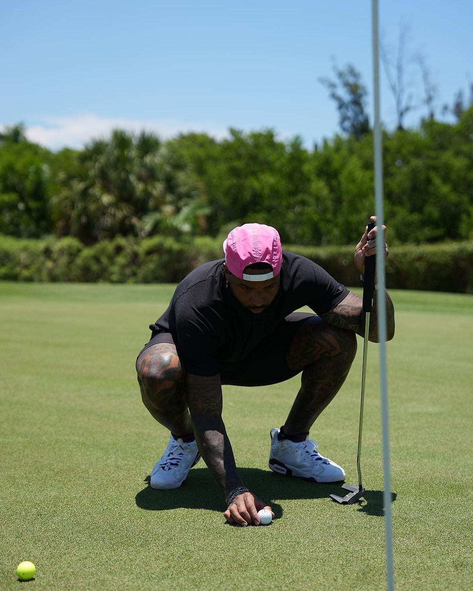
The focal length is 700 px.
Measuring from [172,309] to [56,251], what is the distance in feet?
78.6

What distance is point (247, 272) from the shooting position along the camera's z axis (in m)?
3.22

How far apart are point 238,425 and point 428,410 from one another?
1.60 metres

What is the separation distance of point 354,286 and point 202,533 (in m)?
23.7

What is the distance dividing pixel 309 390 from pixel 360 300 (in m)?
0.61

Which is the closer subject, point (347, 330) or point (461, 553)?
point (461, 553)

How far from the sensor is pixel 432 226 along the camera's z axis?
40406 mm

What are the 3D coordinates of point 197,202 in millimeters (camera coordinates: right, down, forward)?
(-1676, -4025, 30266)

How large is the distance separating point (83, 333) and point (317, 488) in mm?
7452

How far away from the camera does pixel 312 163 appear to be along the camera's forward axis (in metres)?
40.1

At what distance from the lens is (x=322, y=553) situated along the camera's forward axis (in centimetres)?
275

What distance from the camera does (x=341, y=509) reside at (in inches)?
129

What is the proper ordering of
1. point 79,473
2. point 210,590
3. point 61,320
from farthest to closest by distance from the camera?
point 61,320 > point 79,473 > point 210,590

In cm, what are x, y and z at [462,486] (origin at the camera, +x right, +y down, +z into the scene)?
(117, 99, 362)

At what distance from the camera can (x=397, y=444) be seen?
4.51 meters

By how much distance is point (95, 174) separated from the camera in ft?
97.9

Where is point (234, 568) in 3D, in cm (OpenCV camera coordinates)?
(-1, 101, 261)

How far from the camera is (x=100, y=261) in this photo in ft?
87.8

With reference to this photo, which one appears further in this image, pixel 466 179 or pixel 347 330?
pixel 466 179

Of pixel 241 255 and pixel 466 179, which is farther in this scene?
pixel 466 179

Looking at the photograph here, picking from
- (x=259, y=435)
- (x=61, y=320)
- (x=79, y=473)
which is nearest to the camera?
(x=79, y=473)

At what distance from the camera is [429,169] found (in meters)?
40.7

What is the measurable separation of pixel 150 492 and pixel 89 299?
15.9m
